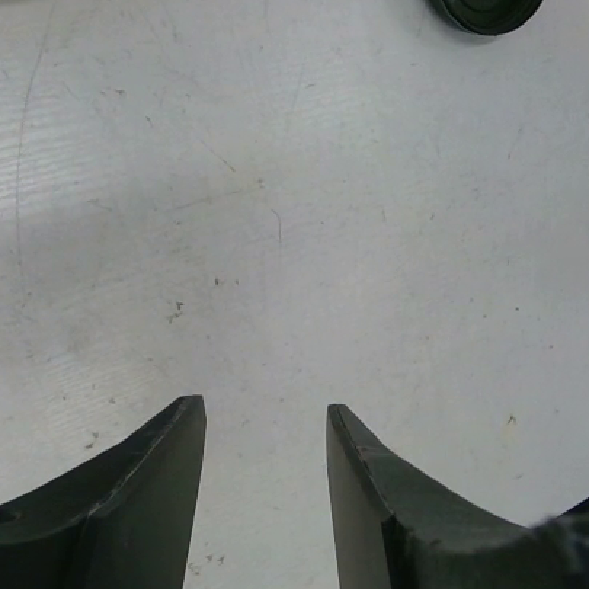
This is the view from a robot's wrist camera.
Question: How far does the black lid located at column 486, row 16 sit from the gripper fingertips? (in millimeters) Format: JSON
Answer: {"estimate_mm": 300}

